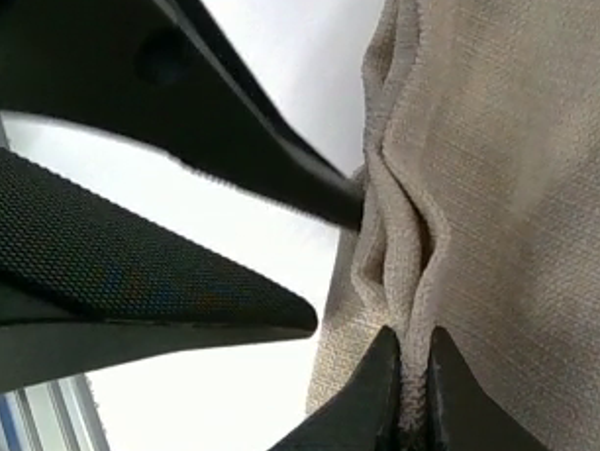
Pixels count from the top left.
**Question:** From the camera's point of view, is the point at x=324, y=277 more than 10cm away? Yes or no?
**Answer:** Yes.

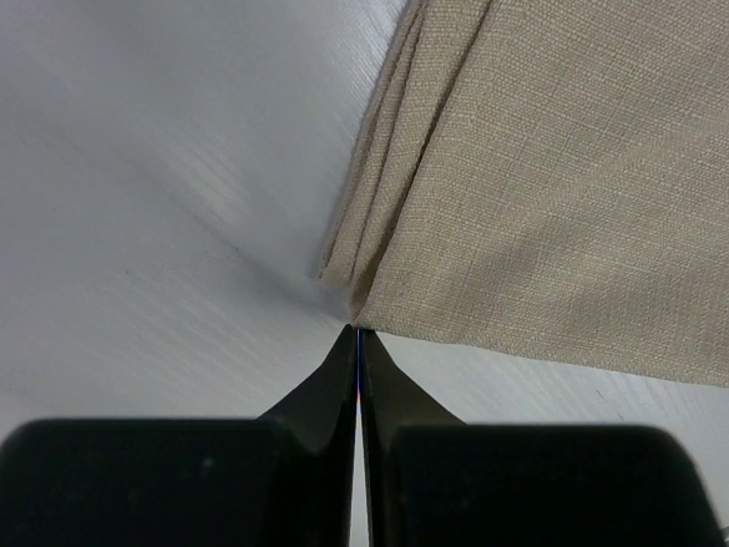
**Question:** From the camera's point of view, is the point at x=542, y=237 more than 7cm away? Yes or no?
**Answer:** Yes.

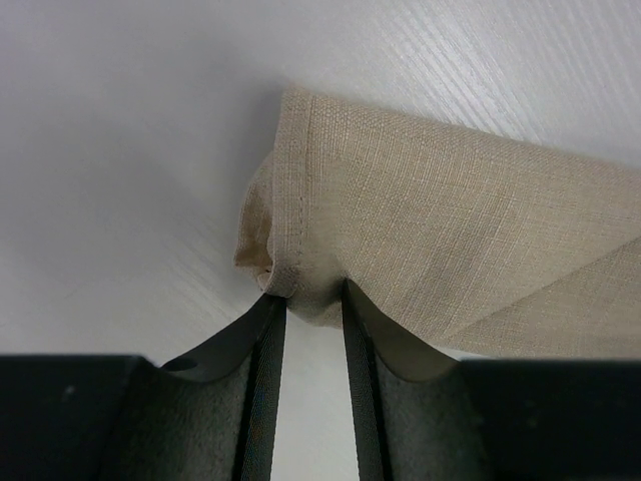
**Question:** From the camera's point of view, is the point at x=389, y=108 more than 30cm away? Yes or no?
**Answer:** No.

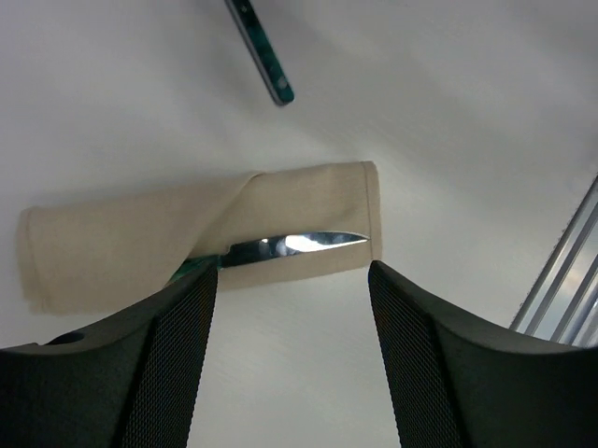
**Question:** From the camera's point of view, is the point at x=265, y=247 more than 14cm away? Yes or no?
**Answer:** Yes.

